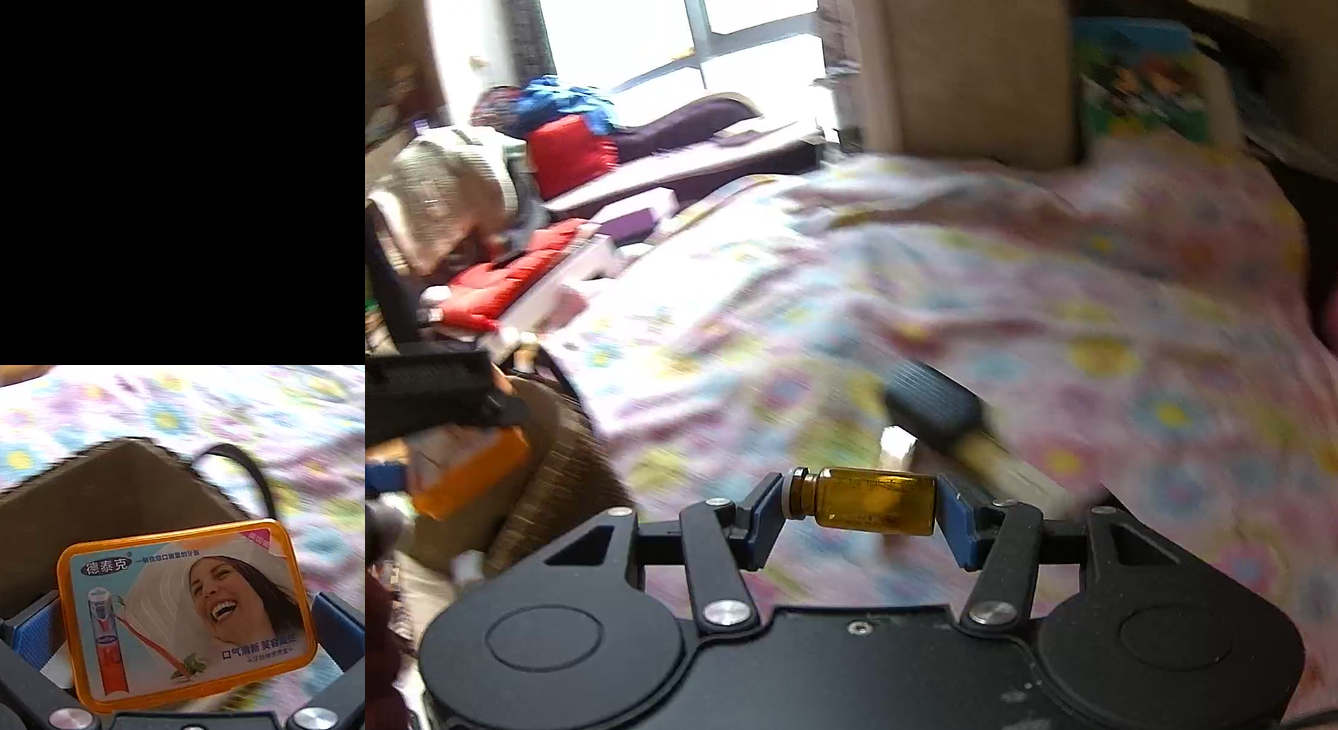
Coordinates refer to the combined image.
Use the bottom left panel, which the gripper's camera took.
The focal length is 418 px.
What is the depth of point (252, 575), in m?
0.14
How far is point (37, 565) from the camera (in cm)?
28.5
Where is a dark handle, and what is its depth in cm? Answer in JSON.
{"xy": [253, 468], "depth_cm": 23.3}
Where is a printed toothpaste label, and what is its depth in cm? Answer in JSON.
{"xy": [186, 611], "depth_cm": 13.3}
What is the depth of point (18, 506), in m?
0.26
